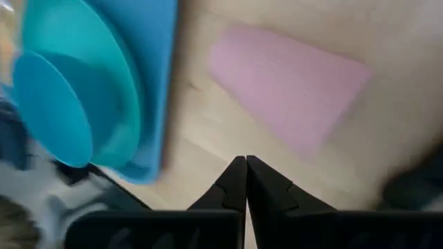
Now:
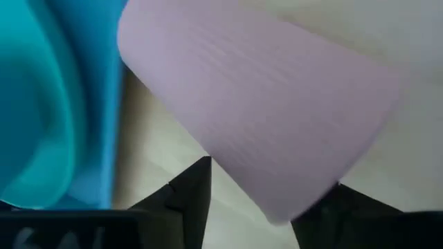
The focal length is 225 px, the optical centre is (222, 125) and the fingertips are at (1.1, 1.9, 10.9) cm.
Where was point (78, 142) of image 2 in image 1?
[141, 124]
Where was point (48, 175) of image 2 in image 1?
[118, 147]
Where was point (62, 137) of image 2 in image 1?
[130, 121]
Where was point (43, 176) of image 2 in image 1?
[115, 148]
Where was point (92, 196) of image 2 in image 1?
[145, 161]
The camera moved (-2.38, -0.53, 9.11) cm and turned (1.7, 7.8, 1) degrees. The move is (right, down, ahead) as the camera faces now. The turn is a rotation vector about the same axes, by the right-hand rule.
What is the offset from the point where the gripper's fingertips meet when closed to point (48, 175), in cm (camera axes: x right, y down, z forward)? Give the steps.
In image 1: (118, 147)
Lens distortion: small, but there's too little parallax to triangulate reliably
Depth by eye ~ 22.5 cm
Right of the camera ~ -17.7 cm
Down from the camera ~ 5.0 cm
Offset = (right, down, depth) - fingertips = (-17.7, 5.0, 22.5) - (1.1, 1.9, 10.9) = (-18.8, 3.1, 11.6) cm
Is that point where the fingertips would close? no
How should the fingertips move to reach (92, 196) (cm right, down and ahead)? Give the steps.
In image 1: (145, 161)
Lens distortion: small
Without the rotation = (145, 161) rotated by (-1.7, -7.8, -1) degrees = (109, 172)
Shift in y = 172 - 196 = -24 px
Pixels from centre = 172 - 125 = 47 px
Depth = (focal length * move down - pixels from centre * move ahead) / shift = (225 * (-0.53) - 47 * 9.11) / (-24) = (-119.25 - 428.17) / (-24) = -547.42 / (-24) = 22.8 cm
Right of the camera = (x - centre x) * depth / focal length = (92 - 222) * 22.8 / 225 = -13.2 cm
Down from the camera = (y - centre y) * depth / focal length = (196 - 125) * 22.8 / 225 = 7.2 cm
Offset = (right, down, depth) - fingertips = (-13.2, 7.2, 22.8) - (1.1, 1.9, 10.9) = (-14.3, 5.3, 11.9) cm
Is that point where the fingertips would close? no
